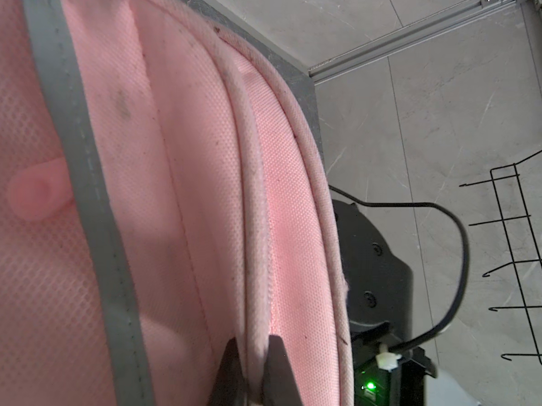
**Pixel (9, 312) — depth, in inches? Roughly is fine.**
around 3 in

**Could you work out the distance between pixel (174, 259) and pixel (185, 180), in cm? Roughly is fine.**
around 2 cm

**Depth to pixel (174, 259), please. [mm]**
around 89 mm

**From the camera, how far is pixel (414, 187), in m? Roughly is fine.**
around 0.73 m

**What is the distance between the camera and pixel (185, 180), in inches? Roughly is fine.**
around 3 in

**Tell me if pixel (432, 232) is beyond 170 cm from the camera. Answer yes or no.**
no

